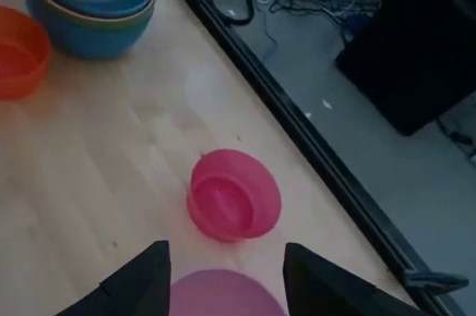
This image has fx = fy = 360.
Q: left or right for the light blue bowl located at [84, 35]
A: Left, no doubt.
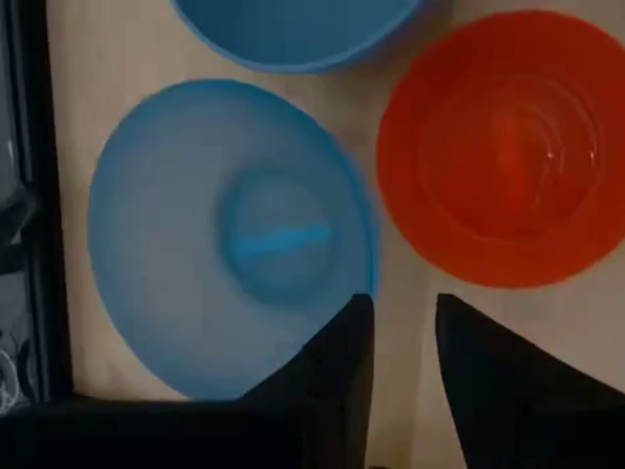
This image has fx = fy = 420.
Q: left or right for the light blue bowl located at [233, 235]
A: Left, no doubt.
